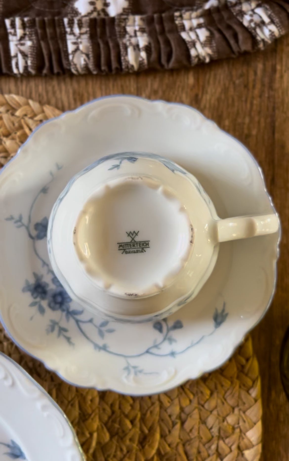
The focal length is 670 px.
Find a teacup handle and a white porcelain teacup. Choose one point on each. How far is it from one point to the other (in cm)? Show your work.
Teacup handle: at (245, 227), depth ≈ 32.2 cm
White porcelain teacup: at (140, 237), depth ≈ 33.2 cm
Difference across the image ≈ 5.1 cm
Depth difference = 33.2 − 32.2 = 1.0 cm
Total distance = √(difference across the image² + depth difference²) = √(5.1² + 1.0²) = 5.2 cm
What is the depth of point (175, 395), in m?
0.387
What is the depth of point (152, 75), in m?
0.409
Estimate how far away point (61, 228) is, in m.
0.337
